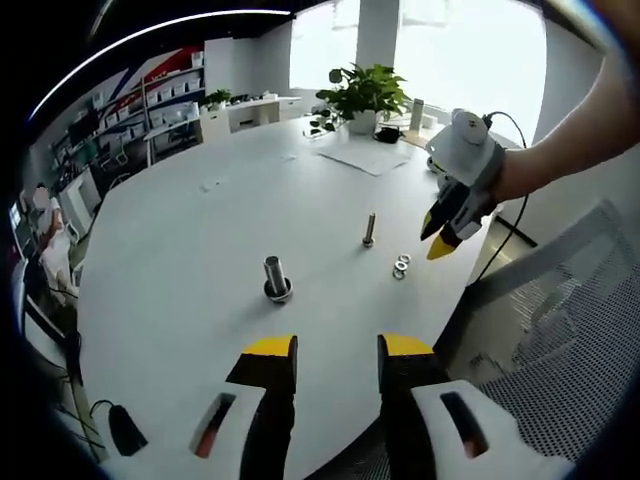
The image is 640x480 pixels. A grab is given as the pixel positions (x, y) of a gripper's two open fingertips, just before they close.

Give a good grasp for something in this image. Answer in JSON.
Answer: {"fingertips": [[364, 221], [377, 240]]}

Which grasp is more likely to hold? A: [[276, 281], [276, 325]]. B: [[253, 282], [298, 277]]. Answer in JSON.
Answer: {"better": "B", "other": "finger_hits_object"}

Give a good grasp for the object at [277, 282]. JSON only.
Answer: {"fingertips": [[250, 282], [302, 275]]}

